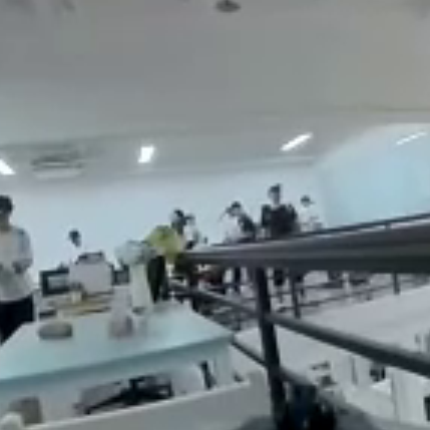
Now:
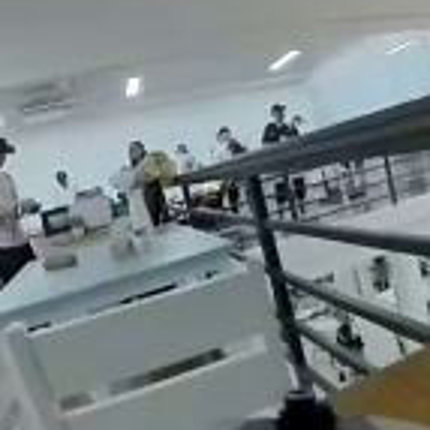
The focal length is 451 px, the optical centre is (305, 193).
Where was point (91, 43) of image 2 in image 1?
[110, 111]
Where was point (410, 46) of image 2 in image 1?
[420, 137]
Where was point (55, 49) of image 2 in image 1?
[75, 112]
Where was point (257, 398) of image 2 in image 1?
out of view
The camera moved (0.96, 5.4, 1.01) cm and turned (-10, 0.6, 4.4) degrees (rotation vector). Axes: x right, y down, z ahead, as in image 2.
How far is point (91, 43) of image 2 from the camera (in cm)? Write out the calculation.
Match in image 1: (110, 111)
Lens distortion: too large to triangulate
Depth: about 346.1 cm
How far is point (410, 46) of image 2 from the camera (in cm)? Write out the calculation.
Match in image 1: (420, 137)
Lens distortion: too large to triangulate
Depth: about 508.0 cm
